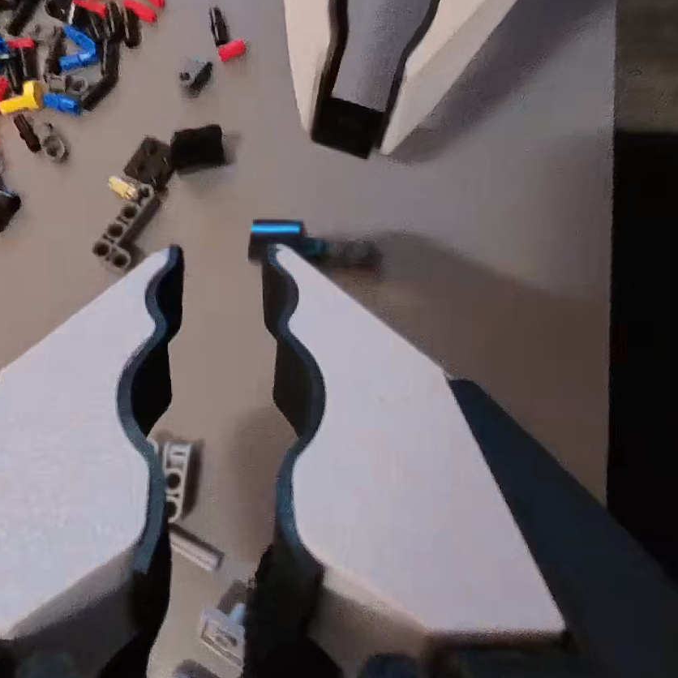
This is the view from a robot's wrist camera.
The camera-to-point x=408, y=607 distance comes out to 6.7 cm.
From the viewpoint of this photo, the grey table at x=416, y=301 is 21.2 cm away.
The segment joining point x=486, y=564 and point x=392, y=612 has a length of 1.2 cm.
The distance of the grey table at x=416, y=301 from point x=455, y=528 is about 13.9 cm.
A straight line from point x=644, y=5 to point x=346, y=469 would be 132.8 cm long.
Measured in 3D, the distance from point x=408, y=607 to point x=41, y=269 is 19.1 cm.
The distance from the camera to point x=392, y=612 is 6.7 cm.
